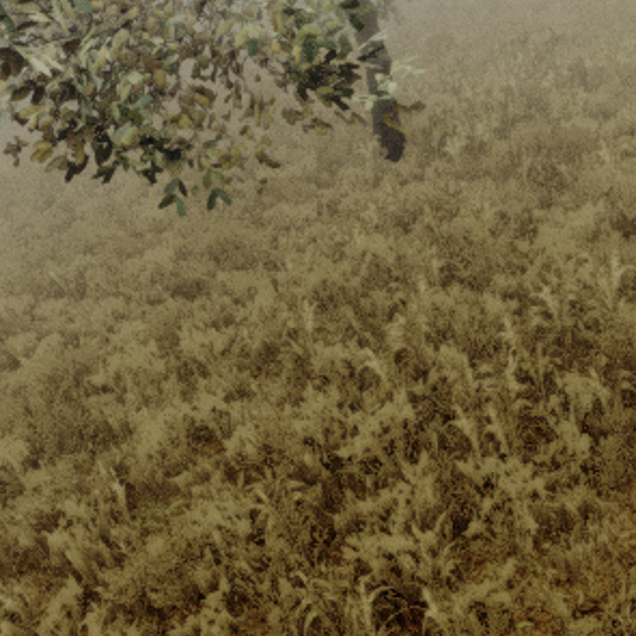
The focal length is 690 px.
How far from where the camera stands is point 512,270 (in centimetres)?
655

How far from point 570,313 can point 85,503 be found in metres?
4.03

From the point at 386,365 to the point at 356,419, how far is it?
20.7 inches

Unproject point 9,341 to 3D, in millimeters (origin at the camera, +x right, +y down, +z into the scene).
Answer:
(-3441, 185, 8396)

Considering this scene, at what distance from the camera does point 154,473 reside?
5.88 metres

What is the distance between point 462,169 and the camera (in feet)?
29.4

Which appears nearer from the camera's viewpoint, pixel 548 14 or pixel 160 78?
pixel 160 78

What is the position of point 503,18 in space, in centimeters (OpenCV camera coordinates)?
(427, -690, 1466)

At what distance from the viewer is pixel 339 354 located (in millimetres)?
5698

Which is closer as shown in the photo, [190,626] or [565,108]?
[190,626]

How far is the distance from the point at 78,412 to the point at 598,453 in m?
4.42

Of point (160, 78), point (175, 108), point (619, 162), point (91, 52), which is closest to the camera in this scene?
point (91, 52)

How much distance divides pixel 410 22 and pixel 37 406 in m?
15.0

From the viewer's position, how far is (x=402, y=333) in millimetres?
5424

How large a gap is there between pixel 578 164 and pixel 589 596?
211 inches

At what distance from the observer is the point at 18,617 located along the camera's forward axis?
17.7 feet

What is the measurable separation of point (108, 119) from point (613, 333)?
400 centimetres

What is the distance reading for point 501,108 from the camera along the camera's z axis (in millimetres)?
9249

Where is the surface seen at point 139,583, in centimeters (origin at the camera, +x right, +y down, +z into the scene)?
(-105, 157, 465)

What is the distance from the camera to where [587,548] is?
4.05 meters

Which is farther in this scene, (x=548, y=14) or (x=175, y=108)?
(x=175, y=108)

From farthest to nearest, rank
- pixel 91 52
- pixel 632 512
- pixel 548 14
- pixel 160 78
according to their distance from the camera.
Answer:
pixel 548 14, pixel 160 78, pixel 91 52, pixel 632 512

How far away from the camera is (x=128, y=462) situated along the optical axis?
19.6ft
